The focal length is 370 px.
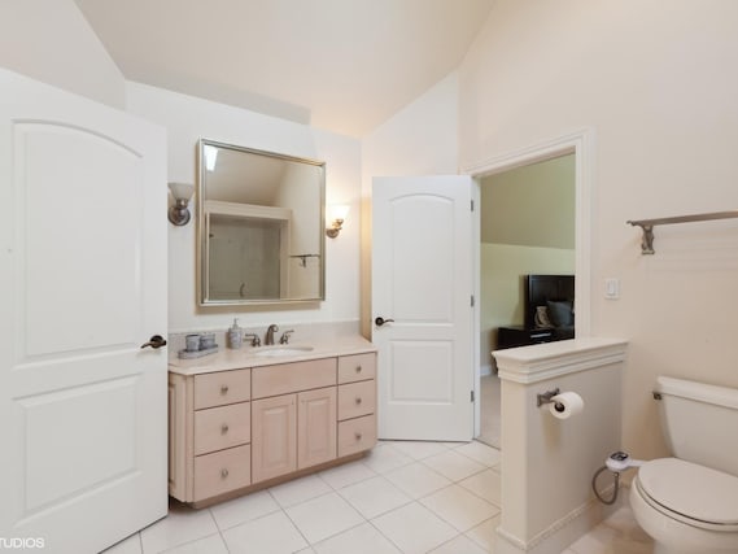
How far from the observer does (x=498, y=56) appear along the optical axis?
8.54 ft

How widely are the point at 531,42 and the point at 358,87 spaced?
3.76 ft

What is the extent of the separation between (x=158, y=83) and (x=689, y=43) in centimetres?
282

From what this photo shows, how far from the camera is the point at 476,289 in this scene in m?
2.85

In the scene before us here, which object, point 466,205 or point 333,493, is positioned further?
point 466,205

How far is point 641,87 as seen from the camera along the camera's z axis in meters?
1.96

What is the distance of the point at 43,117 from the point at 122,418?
130cm

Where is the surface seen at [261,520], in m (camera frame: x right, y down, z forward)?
(-0.53, 1.21, 1.81)

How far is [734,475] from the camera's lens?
60.3 inches

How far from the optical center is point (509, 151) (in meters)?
2.53

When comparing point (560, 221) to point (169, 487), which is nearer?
point (169, 487)

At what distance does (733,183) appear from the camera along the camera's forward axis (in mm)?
1710

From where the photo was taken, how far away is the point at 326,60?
242 cm

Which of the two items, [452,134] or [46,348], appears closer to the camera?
[46,348]

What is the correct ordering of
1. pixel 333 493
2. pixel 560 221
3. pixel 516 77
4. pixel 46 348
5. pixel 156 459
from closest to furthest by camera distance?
pixel 46 348 < pixel 156 459 < pixel 333 493 < pixel 516 77 < pixel 560 221

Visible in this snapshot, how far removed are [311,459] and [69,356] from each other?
136cm

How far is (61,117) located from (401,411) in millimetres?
2586

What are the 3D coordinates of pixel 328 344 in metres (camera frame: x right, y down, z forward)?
(-0.28, 0.47, 2.56)

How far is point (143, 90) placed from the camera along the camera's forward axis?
2.20m

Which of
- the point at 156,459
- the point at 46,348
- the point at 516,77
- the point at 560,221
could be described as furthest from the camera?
the point at 560,221

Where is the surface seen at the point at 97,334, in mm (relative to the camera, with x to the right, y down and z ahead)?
(-1180, 249, 1564)

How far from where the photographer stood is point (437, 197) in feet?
9.08

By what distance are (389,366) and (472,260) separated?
1005 mm
